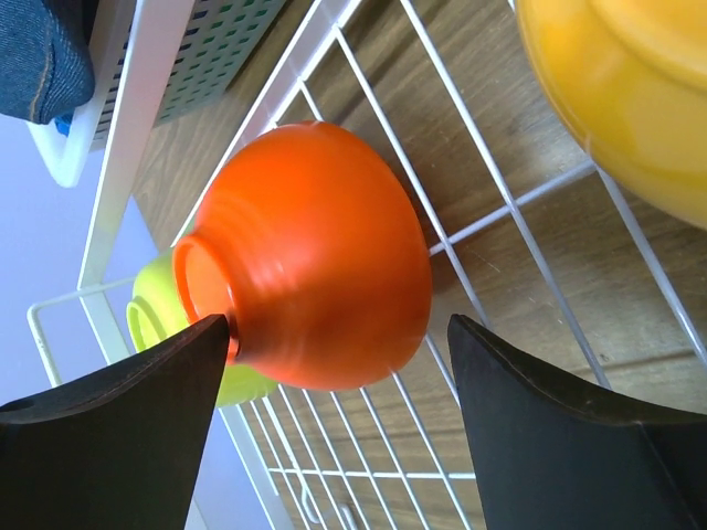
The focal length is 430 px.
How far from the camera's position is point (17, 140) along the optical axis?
480 mm

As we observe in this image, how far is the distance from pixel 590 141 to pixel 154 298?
0.719 feet

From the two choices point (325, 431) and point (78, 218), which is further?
point (78, 218)

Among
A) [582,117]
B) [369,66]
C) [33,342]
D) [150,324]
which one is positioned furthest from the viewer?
[33,342]

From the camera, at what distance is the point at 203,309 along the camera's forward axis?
0.165m

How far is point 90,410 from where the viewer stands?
2.89 inches

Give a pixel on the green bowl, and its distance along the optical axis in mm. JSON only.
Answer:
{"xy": [156, 325], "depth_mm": 228}

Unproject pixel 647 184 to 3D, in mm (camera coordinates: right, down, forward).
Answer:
(49, -14, 72)

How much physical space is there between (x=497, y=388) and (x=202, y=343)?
0.082m

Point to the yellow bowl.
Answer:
[619, 77]

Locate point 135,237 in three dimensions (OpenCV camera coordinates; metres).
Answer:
(-0.266, -0.039, 0.518)

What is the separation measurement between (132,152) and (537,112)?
15.2 cm

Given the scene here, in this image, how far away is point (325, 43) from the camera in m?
0.153

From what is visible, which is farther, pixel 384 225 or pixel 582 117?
pixel 384 225

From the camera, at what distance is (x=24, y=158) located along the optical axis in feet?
1.573

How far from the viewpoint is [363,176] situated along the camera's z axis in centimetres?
14.9

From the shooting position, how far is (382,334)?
0.151 m

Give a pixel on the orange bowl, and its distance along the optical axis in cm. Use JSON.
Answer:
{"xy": [322, 254], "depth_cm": 13.9}

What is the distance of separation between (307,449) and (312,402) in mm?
58

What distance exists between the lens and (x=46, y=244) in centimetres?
46.6
